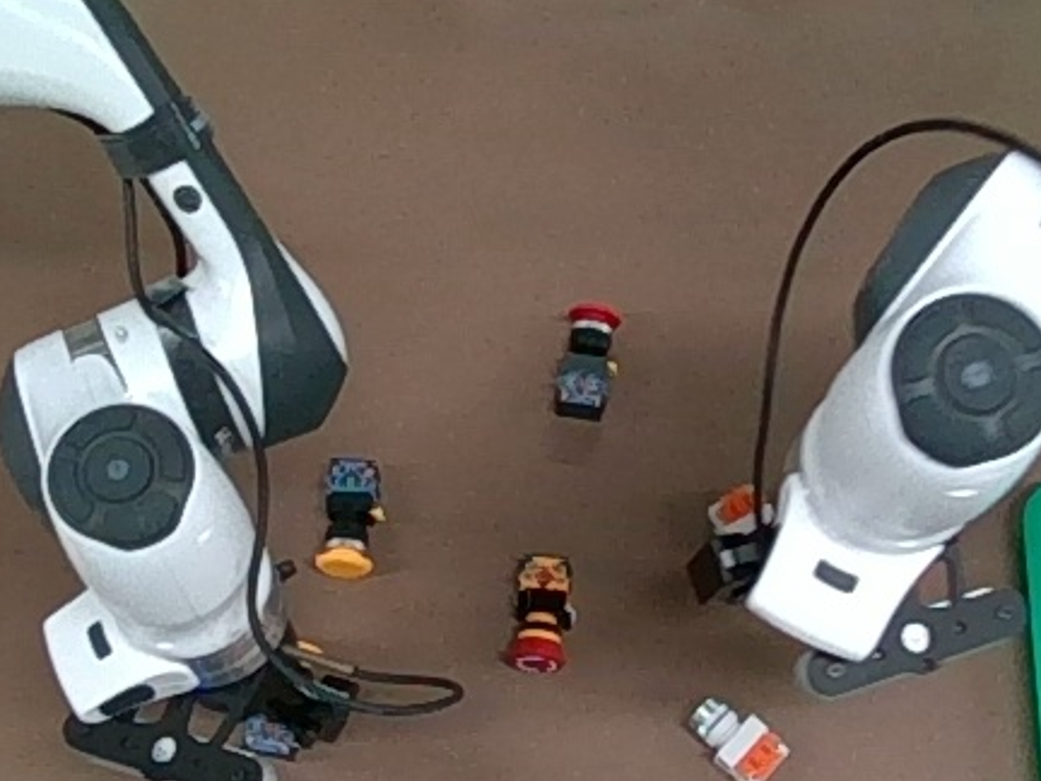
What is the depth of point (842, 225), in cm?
118.7
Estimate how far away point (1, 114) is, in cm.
121.6
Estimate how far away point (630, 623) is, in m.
1.09
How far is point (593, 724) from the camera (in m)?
1.06
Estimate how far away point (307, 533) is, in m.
1.11
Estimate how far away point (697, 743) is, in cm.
105.9
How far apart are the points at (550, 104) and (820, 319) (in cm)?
26.9
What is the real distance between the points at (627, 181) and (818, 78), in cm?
17.6
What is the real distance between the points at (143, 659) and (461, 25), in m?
0.62
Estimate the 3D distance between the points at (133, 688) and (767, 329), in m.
0.55
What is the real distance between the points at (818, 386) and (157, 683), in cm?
53.7
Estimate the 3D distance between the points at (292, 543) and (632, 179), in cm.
38.1
